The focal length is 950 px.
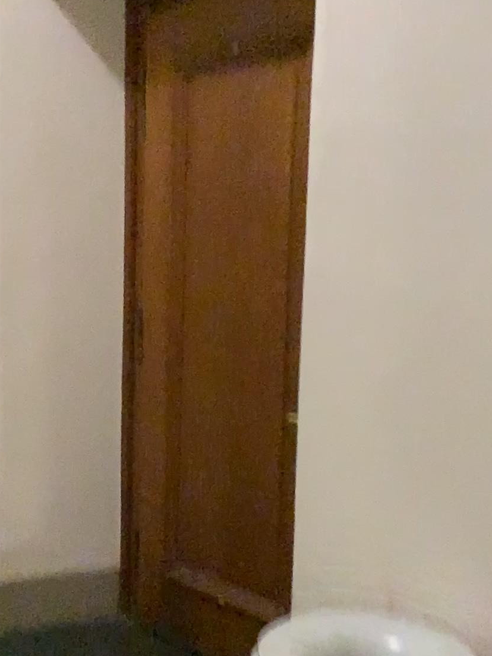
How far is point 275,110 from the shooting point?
126 inches

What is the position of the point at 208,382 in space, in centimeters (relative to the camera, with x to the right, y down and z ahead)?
(-14, 20, 344)

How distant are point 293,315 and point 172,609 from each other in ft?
4.36

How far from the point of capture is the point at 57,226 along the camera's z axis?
3.65 meters

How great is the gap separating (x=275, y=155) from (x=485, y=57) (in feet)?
4.31

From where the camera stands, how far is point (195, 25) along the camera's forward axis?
11.4 ft

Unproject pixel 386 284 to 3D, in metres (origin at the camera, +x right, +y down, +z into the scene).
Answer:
(0.31, -0.10, 2.14)

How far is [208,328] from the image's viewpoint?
3437 millimetres

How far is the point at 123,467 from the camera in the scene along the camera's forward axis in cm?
383

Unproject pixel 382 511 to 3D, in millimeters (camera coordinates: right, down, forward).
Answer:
(312, 421, 2155)

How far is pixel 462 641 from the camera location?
1.99 meters

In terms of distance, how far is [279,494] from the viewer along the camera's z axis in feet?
10.5

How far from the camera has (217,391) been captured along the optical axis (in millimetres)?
3405

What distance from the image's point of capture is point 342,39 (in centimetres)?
225
